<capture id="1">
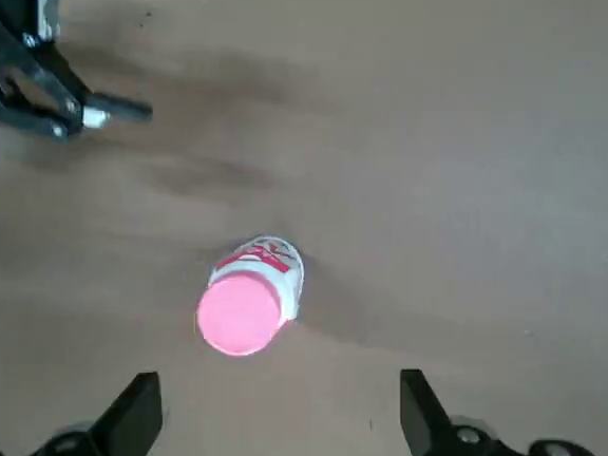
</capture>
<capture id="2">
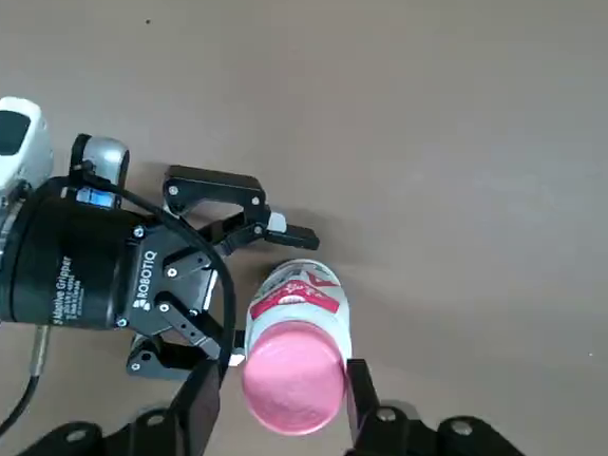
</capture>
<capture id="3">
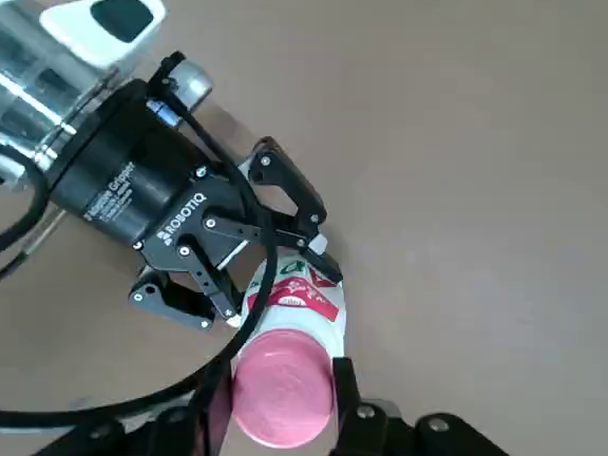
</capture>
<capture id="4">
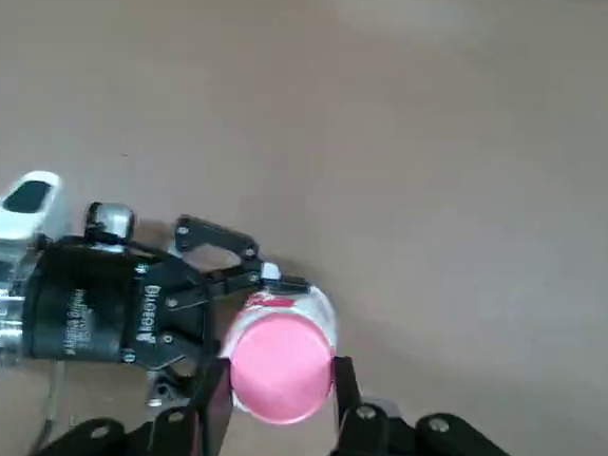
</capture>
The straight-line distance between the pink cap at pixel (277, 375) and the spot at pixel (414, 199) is 282 millimeters.
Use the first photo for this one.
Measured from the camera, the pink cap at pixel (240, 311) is 188 millimeters away.
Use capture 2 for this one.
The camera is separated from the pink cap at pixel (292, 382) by 144 millimeters.
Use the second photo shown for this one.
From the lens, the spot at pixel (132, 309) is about 206 millimeters away.
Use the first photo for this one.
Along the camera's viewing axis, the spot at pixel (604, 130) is 399 millimeters out.
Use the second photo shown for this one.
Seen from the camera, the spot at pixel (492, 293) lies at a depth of 350 millimeters.
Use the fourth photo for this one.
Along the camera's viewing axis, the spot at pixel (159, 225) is 386 millimeters out.
